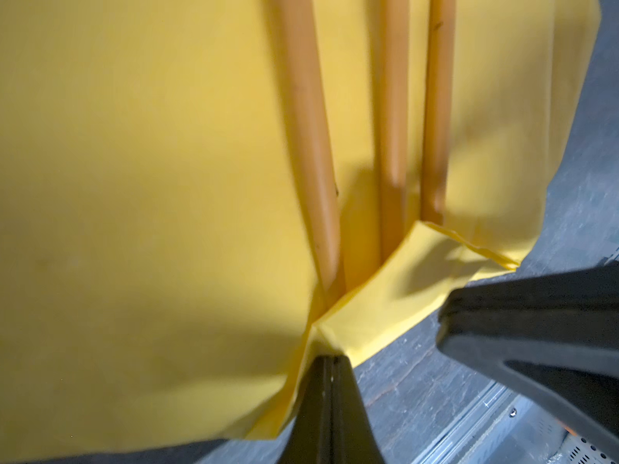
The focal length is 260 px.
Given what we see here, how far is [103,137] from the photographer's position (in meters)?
0.049

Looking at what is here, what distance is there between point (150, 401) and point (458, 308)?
8.1 cm

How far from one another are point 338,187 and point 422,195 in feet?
0.119

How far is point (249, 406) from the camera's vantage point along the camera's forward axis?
8.6 centimetres

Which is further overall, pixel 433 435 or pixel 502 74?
pixel 433 435

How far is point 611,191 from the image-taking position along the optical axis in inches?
8.16

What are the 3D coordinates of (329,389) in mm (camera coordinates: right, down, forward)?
(6, 43, 76)

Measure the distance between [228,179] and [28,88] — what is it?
3.2cm

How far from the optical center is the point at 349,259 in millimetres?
82

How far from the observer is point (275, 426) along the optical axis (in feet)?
0.293

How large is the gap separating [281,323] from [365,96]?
0.212 feet

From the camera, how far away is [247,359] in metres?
0.079

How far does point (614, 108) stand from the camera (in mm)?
158

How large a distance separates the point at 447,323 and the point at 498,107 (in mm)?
79

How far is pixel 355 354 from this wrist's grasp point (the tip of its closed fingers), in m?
0.012

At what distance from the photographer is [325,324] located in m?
0.083

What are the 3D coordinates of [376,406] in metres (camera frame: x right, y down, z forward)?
(0.034, 0.080, 0.128)

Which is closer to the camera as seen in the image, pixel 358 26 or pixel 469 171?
pixel 358 26

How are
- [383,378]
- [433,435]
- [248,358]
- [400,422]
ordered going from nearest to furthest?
[248,358] < [383,378] < [400,422] < [433,435]

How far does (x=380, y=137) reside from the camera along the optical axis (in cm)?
7.3

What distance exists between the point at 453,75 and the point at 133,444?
0.434ft

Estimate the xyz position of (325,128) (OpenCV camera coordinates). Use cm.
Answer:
(0.4, -2.3, 6.2)

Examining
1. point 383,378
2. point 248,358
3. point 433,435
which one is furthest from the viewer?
point 433,435

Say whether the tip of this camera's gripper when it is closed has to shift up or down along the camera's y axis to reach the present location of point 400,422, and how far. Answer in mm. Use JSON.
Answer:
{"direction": "down", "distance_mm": 52}

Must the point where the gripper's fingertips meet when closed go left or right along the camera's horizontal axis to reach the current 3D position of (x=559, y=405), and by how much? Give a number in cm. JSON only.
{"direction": "right", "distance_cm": 6.1}

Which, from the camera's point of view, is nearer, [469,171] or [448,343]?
[448,343]

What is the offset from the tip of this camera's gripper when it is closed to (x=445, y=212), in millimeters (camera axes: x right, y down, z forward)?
(46, -55, 2)
